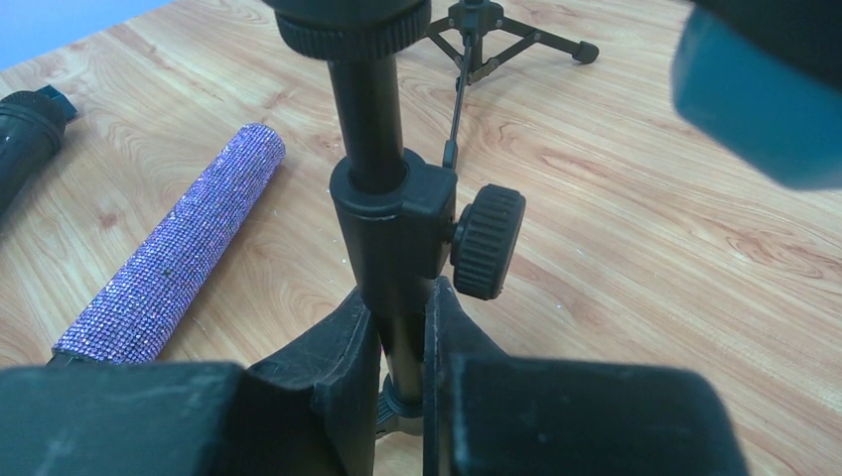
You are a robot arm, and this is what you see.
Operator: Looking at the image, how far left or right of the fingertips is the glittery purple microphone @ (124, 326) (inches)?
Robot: 5.3 to the left
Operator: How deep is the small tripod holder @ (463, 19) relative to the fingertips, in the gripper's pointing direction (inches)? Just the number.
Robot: 9.6
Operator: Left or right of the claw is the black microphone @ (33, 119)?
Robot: left
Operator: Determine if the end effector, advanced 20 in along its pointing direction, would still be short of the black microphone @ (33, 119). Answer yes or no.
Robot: No.
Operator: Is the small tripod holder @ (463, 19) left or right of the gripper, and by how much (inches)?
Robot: 1.6 to the right
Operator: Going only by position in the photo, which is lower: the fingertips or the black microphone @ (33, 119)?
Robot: The fingertips.
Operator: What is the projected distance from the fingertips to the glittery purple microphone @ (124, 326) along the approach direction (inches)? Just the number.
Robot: 0.6
